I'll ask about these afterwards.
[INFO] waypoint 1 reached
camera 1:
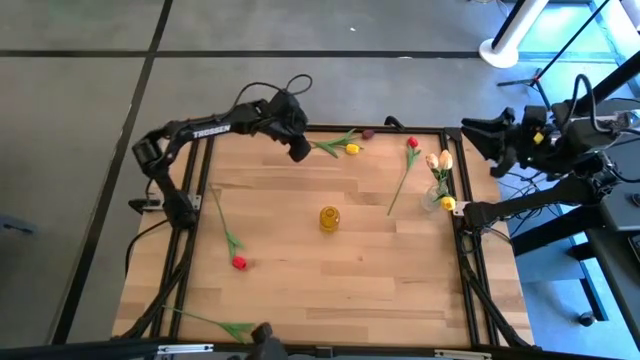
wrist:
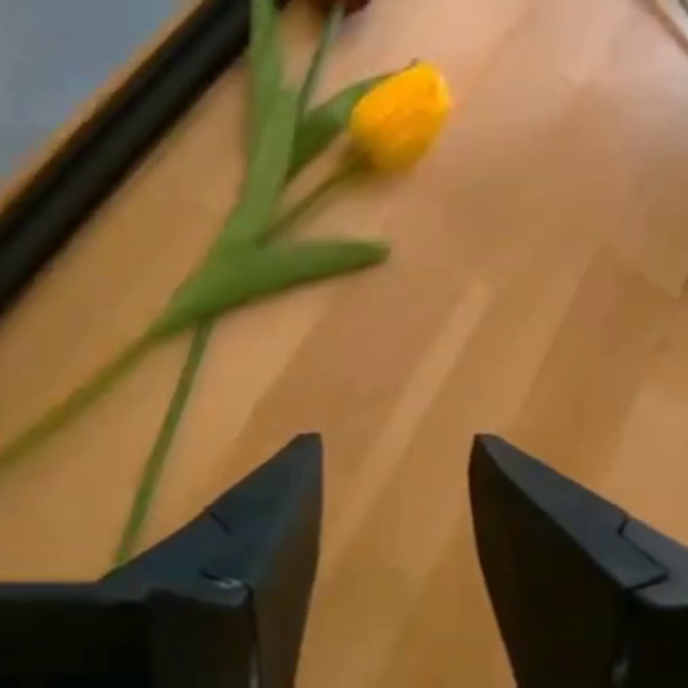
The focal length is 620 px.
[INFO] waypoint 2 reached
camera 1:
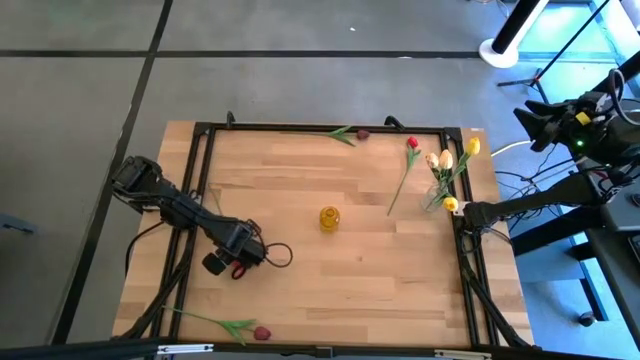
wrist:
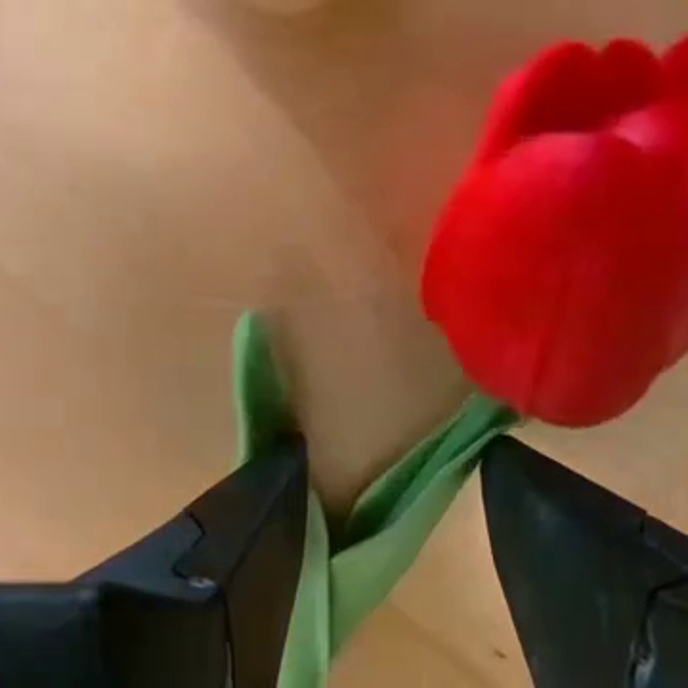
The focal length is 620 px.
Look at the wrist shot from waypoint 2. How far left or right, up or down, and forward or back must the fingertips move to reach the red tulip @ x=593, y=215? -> 0.017 m right, 0.046 m up, 0.027 m back
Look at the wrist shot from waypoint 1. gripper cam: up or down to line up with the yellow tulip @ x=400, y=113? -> Up
